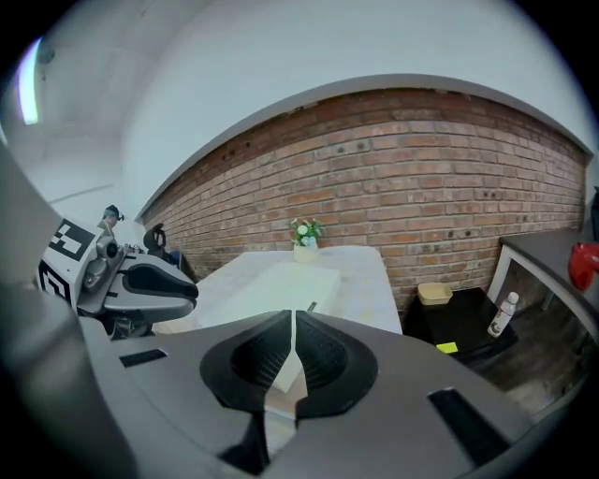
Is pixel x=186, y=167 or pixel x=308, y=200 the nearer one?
pixel x=308, y=200
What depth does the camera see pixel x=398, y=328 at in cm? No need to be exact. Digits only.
23
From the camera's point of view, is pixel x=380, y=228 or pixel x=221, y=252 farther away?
pixel x=221, y=252
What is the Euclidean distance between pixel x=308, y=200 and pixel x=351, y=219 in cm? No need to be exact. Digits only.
22
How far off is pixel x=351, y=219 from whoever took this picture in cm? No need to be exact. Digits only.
61
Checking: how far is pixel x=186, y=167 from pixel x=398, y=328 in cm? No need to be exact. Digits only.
131
